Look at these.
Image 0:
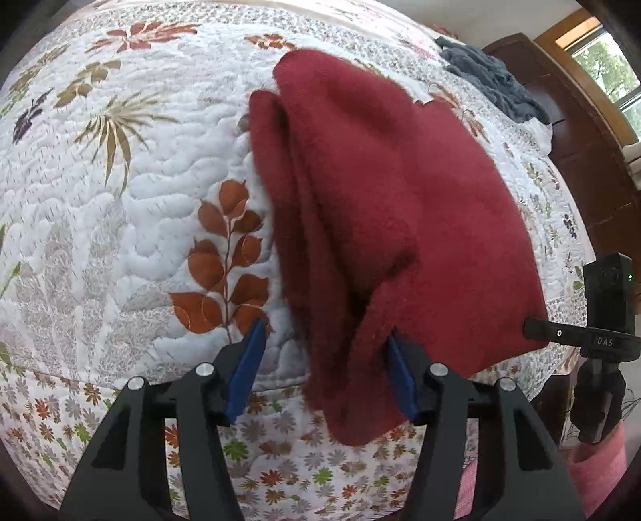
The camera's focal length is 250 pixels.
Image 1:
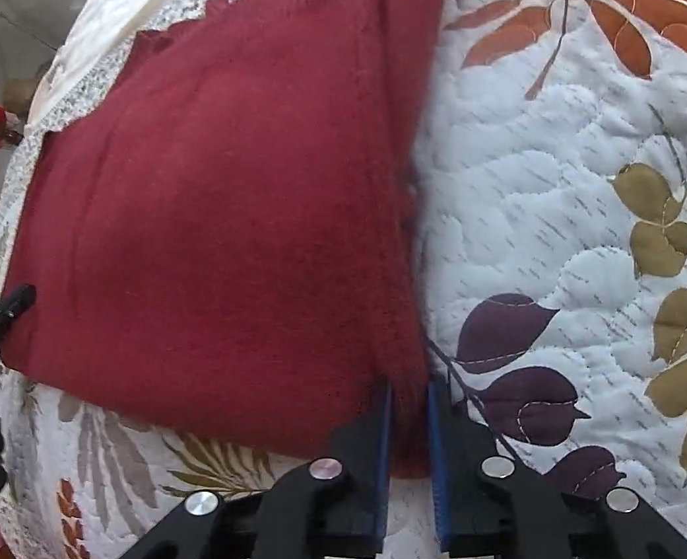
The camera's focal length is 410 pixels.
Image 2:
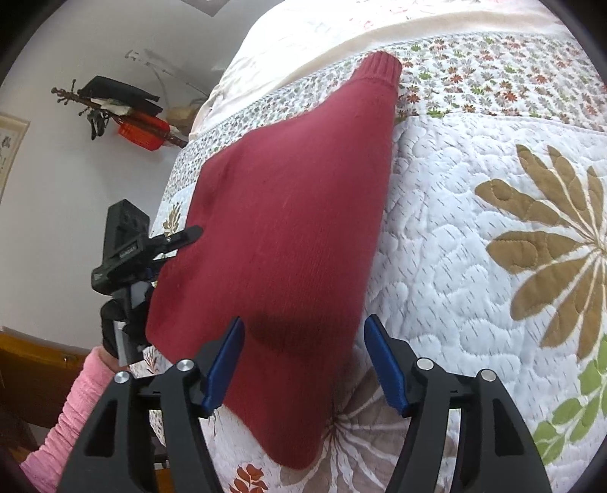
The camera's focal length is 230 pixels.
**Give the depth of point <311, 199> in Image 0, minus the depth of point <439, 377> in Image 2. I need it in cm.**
5.3

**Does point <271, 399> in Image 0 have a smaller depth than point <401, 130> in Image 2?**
Yes.

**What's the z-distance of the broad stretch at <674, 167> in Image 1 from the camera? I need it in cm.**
9.4

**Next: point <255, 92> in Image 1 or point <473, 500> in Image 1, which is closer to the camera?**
point <473, 500> in Image 1

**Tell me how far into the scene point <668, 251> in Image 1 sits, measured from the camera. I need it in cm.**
9.3

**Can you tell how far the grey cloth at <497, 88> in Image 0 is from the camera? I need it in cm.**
60.4

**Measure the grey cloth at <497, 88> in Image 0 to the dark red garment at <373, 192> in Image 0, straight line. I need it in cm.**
107.2

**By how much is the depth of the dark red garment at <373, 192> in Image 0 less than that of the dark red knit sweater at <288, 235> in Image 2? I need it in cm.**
3.0

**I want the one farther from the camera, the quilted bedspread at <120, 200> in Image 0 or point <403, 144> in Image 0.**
point <403, 144> in Image 0

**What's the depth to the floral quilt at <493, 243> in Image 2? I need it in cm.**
10.9

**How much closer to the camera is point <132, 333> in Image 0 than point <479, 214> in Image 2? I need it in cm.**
2.4

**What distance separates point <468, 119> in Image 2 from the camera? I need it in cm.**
13.2

